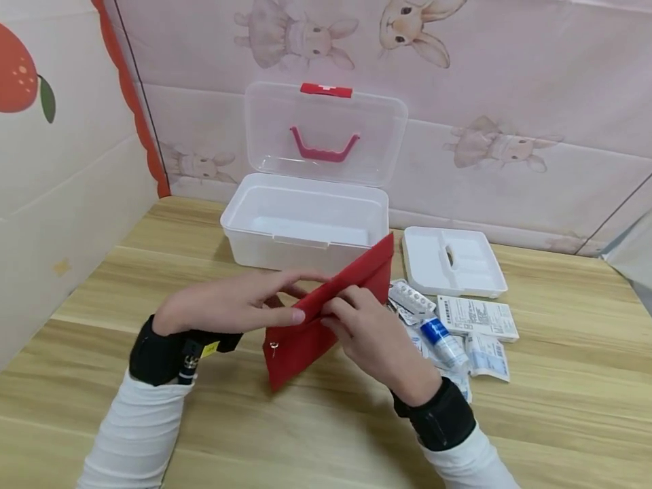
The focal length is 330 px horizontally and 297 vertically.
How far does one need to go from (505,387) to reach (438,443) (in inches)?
8.84

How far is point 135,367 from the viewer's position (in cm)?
29.8

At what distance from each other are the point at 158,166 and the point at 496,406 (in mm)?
767

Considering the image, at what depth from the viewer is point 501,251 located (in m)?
0.69

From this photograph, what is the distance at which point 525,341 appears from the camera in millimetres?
525

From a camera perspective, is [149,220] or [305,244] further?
[149,220]

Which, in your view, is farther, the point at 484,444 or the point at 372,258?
the point at 372,258

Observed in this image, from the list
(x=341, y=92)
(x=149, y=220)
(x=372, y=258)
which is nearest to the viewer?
(x=372, y=258)

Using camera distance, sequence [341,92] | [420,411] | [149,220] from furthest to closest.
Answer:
[149,220], [341,92], [420,411]

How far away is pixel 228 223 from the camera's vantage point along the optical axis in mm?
554

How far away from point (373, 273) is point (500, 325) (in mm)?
248

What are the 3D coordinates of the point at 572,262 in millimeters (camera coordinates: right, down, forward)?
(517, 42, 679)

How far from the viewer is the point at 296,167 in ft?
2.12

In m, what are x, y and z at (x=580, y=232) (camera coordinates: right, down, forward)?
(0.524, -0.028, 0.668)

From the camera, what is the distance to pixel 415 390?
0.32m

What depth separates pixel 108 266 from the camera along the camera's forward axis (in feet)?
1.89

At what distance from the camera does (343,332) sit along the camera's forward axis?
0.37m

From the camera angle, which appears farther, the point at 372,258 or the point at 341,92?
the point at 341,92

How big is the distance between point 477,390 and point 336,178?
46.8 cm

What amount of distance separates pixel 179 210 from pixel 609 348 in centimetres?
84.4

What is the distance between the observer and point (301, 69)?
54.4cm

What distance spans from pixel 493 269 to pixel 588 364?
20.8cm

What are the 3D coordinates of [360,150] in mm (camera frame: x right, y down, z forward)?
(66, -199, 621)
